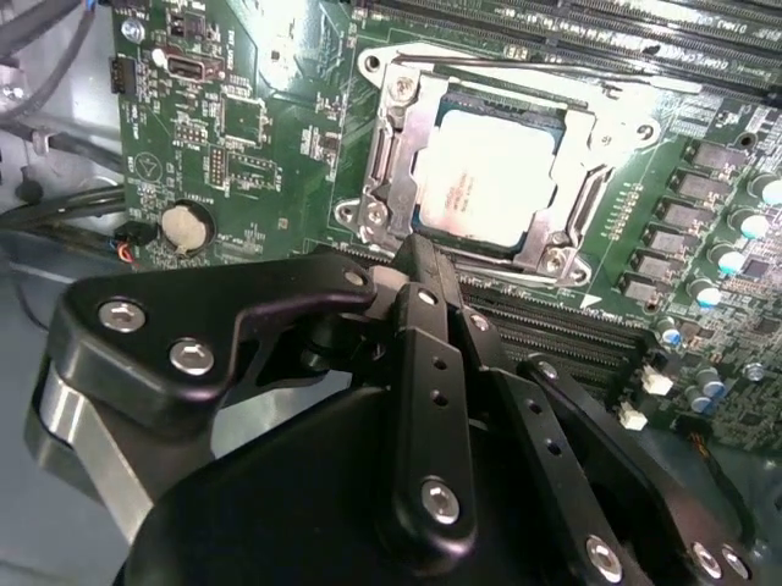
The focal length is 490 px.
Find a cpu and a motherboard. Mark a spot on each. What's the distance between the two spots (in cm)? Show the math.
Cpu: at (494, 170), depth ≈ 16.9 cm
Motherboard: at (243, 122), depth ≈ 18.4 cm
Difference across the image ≈ 9.5 cm
Depth difference = 18.4 - 16.9 = 1.5 cm
Total distance = sqrt(difference across the image^2 + depth difference^2) = sqrt(9.5^2 + 1.5^2) = 9.6 cm
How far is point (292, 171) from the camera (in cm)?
19.0
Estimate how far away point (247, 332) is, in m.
0.09
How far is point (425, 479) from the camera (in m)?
0.07
